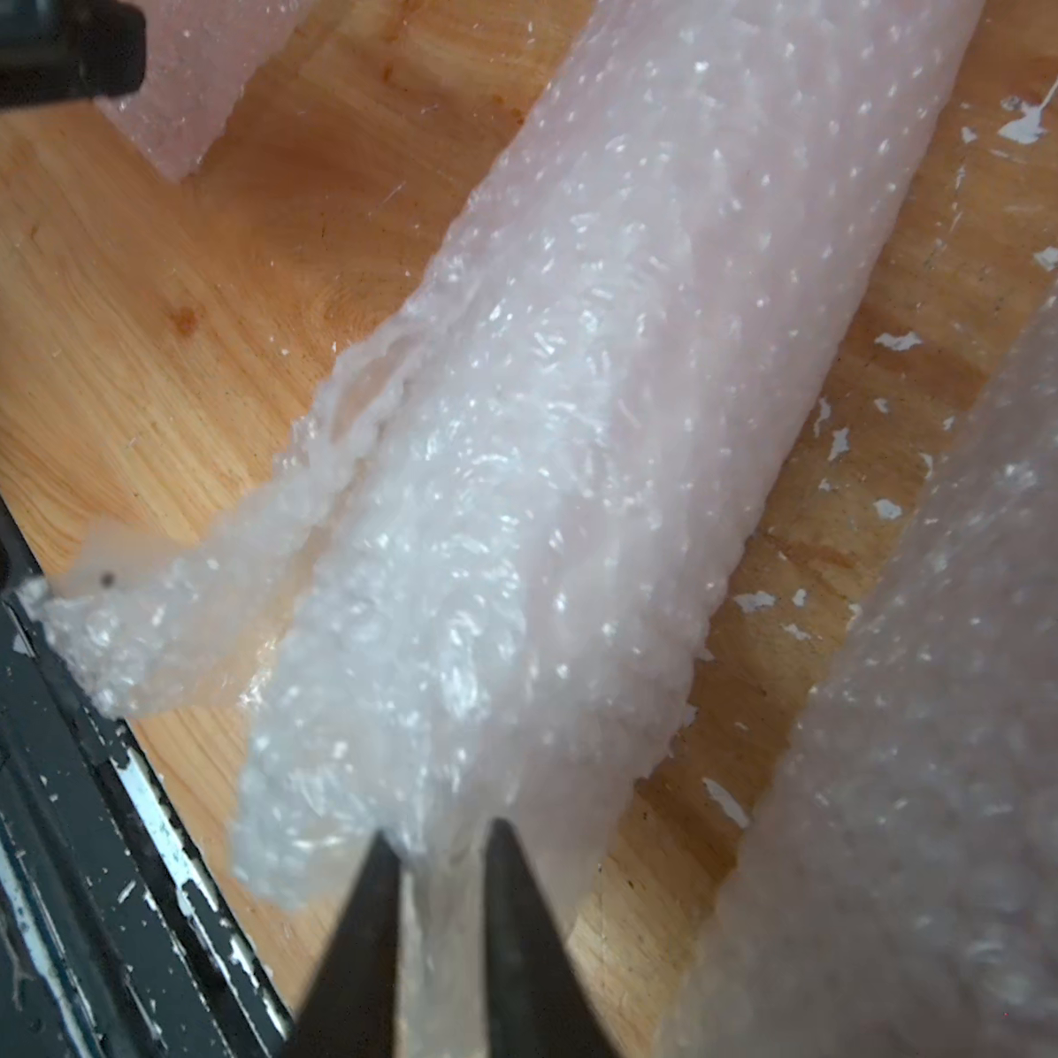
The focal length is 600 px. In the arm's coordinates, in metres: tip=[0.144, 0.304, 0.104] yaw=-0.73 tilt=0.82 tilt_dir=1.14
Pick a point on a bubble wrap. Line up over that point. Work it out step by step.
Bubble wrap: at (212, 42)
Spot straight below the gripper: (450, 858)
Gap right in the image: about -0.156 m
Gap up in the image: about 0.332 m
Image right, in the arm's axes = (cos(yaw), sin(yaw)) = (cos(-0.73), sin(-0.73)) = (0.745, -0.667)
Image up, in the arm's axes = (-sin(yaw), cos(yaw)) = (0.667, 0.745)
Move = gap right * image right + gap up * image up = -0.156 * (0.745, -0.667) + 0.332 * (0.667, 0.745) = (0.105, 0.351) m
Goal = tip + move = (0.144, 0.304) + (0.105, 0.351) = (0.249, 0.655) m
Distance to move = sqrt(0.105^2 + 0.351^2) = 0.366 m
Lined up already (within 0.02 m)? 0.366 >= 0.02, so no
